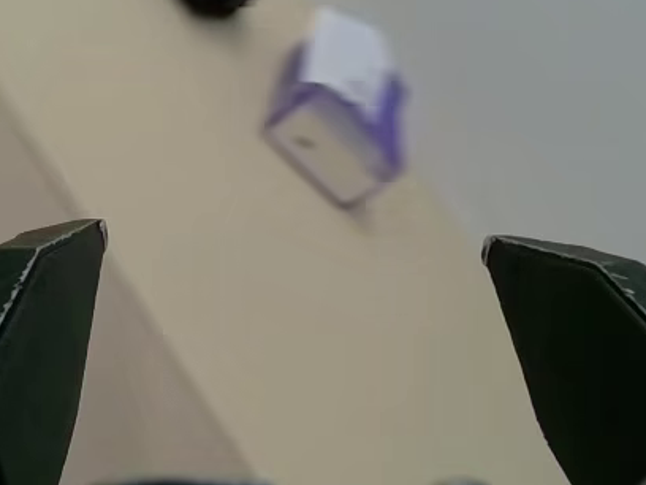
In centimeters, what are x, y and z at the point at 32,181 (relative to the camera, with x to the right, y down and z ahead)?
(-13.6, -2.9, 28.4)

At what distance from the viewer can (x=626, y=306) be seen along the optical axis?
7.2 centimetres

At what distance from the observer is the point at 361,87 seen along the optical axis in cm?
47.7

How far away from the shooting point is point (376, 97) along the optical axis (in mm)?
491

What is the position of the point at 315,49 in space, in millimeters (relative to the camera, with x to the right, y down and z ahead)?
(-5, -145, 468)

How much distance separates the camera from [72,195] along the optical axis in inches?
11.81

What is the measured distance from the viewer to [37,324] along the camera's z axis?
0.068 metres

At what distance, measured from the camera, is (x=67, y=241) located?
0.081 m

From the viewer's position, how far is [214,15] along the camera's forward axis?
481 millimetres

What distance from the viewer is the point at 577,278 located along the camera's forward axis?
81 millimetres

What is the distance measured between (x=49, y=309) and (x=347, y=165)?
412 millimetres

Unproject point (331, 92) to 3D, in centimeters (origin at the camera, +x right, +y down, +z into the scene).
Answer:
(0.6, -10.6, 44.2)

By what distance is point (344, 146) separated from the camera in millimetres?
465
